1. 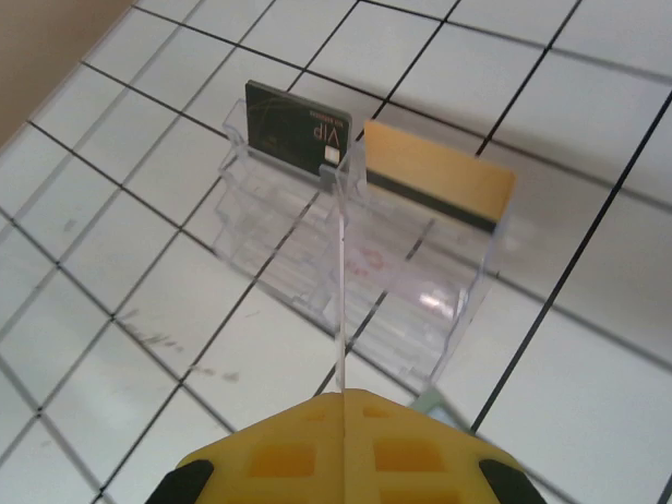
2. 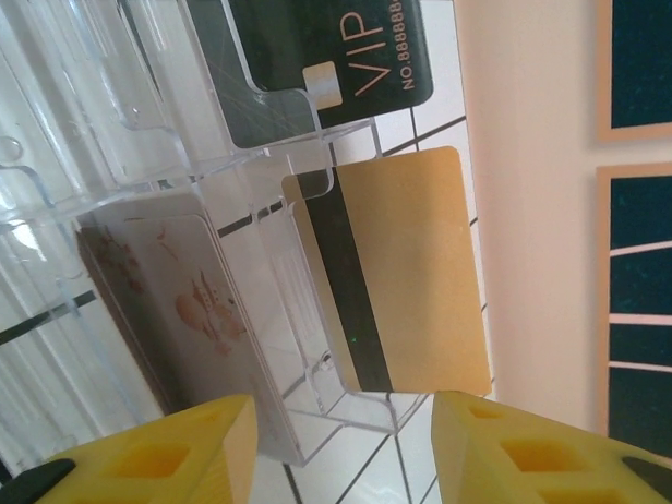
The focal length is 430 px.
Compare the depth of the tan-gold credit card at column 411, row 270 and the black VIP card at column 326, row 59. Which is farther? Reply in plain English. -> The more distant is the tan-gold credit card.
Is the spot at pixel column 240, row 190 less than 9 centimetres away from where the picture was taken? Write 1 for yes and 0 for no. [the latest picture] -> 0
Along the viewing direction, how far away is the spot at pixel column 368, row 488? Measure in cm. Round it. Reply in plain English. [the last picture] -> About 31 centimetres from the camera.
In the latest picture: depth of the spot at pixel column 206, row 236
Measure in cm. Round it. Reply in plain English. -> I'd say 11 centimetres.
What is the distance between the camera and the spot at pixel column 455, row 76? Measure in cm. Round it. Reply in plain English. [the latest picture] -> 38 centimetres, roughly.
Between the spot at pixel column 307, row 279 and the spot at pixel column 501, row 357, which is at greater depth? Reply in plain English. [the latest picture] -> The spot at pixel column 501, row 357 lies farther out.
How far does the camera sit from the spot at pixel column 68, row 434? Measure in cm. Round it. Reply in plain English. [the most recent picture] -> I'd say 15 centimetres.
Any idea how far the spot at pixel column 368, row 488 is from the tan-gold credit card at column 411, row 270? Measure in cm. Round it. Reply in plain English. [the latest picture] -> Somewhere around 24 centimetres.
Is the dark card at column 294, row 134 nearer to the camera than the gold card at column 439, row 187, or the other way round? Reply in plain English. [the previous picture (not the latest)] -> The gold card is nearer.
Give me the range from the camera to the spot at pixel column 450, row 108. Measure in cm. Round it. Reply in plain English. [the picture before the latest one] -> About 37 centimetres from the camera.
